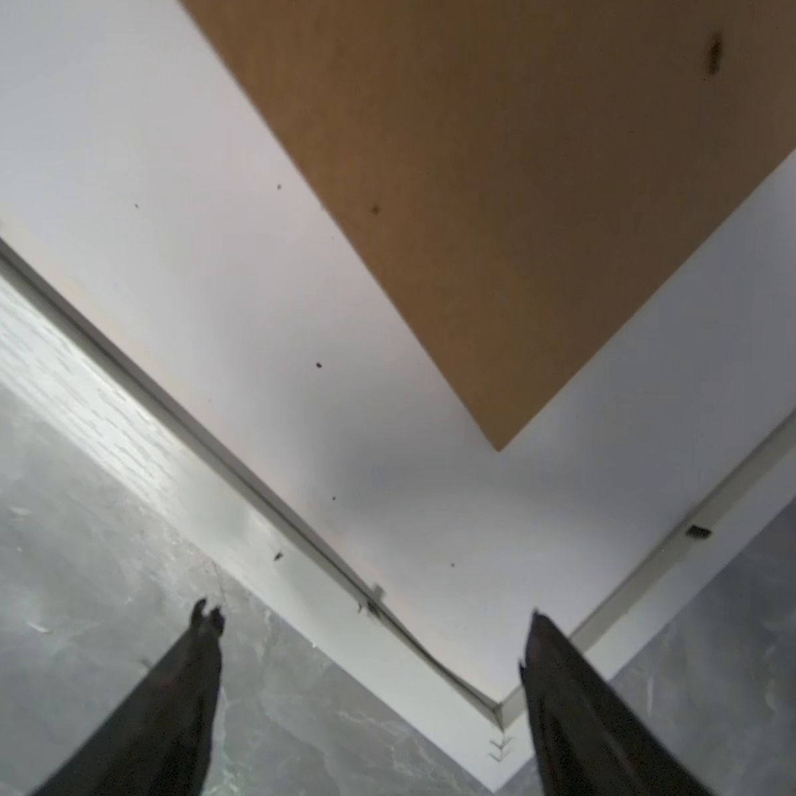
[request] Is the brown backing board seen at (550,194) still farther away than 10 cm along the line the tool tip is pointing? Answer yes or no.
[reply] No
[request] I need to line up with the brown backing board. How far sideways? Report lengths in centimetres.
[reply] Right 5.2 cm
[request] Which direction, up or down in its own view, must the hand go to point right at the brown backing board?
[reply] Up
